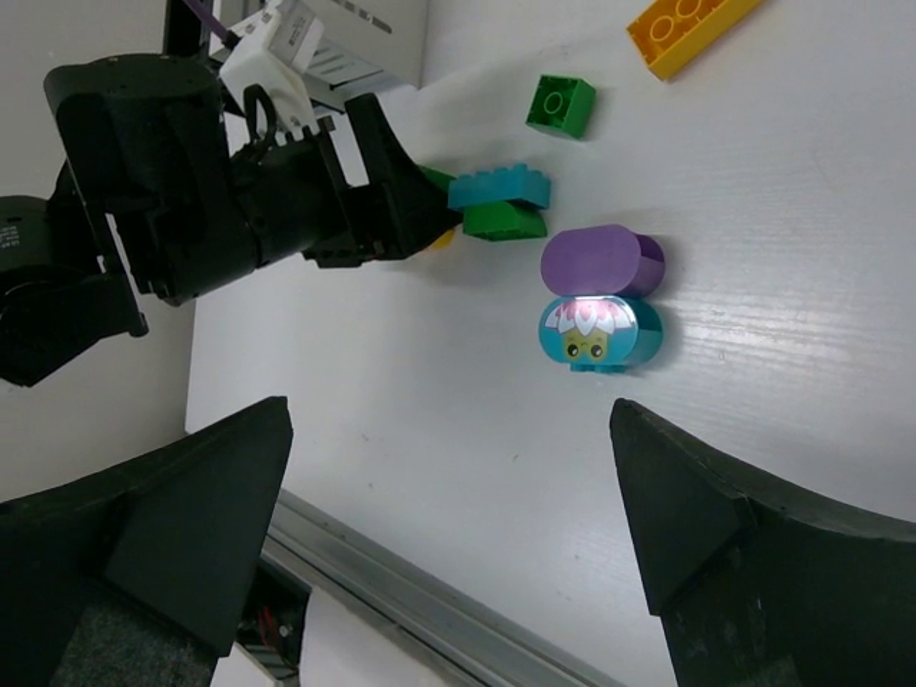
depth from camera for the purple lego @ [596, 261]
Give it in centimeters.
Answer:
Approximately 30.9 centimeters
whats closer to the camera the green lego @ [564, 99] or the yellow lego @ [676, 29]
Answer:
The yellow lego
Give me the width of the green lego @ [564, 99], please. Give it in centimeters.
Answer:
Approximately 3.8 centimeters
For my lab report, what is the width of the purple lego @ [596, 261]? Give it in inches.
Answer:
Approximately 1.4 inches
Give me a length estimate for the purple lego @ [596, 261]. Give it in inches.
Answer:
Approximately 2.7 inches
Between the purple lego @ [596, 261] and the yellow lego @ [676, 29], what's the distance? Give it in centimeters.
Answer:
Approximately 12.9 centimeters
